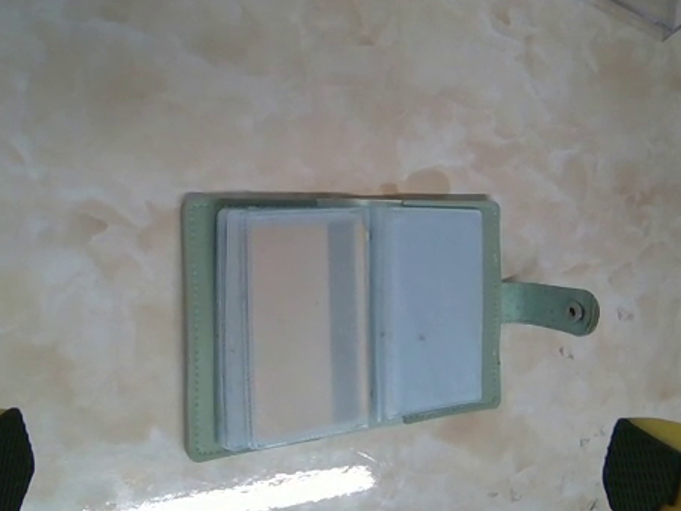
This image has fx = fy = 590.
How far back from the lens is the spot at x=588, y=21 in meters?
0.335 m
I'd like the distance from the camera to the spot at x=556, y=456. Answer in meters.
0.334 m
Guess how far the spot at x=32, y=432 is from the lens. Answer in meters.
0.208 m
I need to know: is the spot at x=552, y=178 over 0.8 m from the camera?
no
which is deeper the spot at x=139, y=98 or the spot at x=552, y=235
the spot at x=552, y=235
